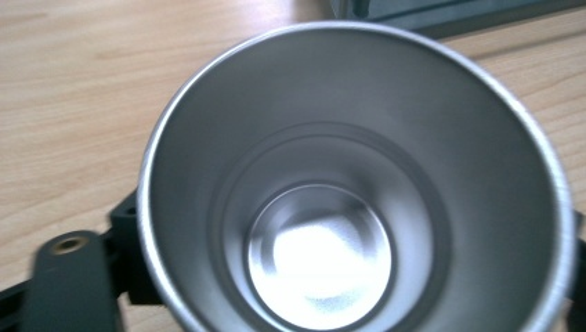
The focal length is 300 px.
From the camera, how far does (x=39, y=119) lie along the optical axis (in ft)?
0.551

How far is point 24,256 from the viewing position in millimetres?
133

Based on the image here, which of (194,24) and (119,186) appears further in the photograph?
(194,24)

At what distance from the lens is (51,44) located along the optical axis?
0.196 metres

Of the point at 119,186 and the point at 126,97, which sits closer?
the point at 119,186

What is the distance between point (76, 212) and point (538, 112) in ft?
0.800

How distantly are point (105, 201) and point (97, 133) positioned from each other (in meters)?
0.042

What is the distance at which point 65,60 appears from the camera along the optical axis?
0.619ft

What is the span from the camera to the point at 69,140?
0.528 ft

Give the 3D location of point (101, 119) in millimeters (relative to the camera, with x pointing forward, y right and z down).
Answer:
(167, -107, -26)

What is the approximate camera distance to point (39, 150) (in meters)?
0.159

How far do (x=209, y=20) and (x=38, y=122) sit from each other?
0.393 feet

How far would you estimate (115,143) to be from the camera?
0.160 meters

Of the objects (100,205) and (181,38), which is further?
(181,38)

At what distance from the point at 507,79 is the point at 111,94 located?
0.762ft

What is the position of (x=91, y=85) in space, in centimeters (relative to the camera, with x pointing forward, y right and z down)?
(17.9, -12.1, -4.9)

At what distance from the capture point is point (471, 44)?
0.610ft

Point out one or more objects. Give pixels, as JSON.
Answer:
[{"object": "cup", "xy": [360, 201]}]
